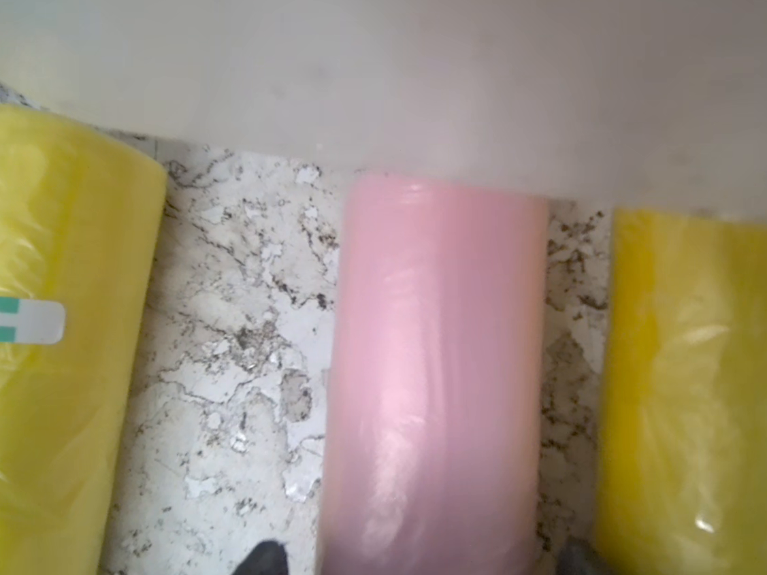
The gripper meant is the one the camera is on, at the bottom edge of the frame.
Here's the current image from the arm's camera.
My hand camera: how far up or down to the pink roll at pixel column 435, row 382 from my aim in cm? 3.7 centimetres up
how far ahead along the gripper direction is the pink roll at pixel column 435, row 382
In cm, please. 1.1 centimetres
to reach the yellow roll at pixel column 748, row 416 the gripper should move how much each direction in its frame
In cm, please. 5.8 centimetres right, then 3.7 centimetres up, then 0.1 centimetres forward
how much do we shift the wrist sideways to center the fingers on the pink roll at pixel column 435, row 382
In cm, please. 0.4 centimetres right
